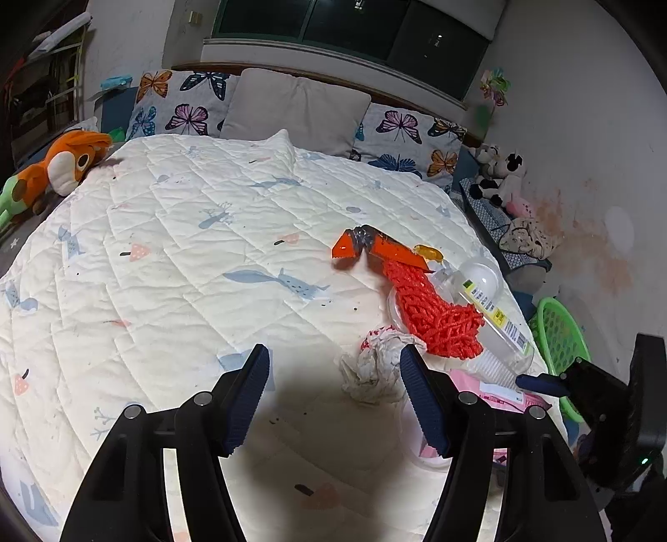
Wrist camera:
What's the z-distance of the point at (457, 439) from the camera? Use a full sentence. In camera coordinates, the point at (457, 439) has a depth of 2.4 inches.
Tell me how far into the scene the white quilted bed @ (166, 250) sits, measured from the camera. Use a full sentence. In this image, the depth of the white quilted bed @ (166, 250) is roughly 9.2 inches.
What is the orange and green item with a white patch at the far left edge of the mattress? A stuffed toy
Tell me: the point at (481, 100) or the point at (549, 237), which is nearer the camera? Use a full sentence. Of the point at (549, 237) and the point at (481, 100), the one nearer the lens is the point at (549, 237).
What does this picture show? A robot's gripper fingers are over a bed with a pale patterned quilt, pillows at the far end and a pile of assorted items on the right side.
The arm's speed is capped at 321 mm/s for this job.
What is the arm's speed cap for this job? The arm's speed is capped at 321 mm/s.
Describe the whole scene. A bed with a white, sea-animal-patterned quilt fills most of the view, with butterfly-print pillows and a plain one by the headboard under a dark window. Plastic containers, a bundle of red strands, crumpled material and a pink packet are piled on the right side of the bed. Soft toys sit on both sides, a green basket stands at the right, and dark gripper fingers reach in from the bottom.
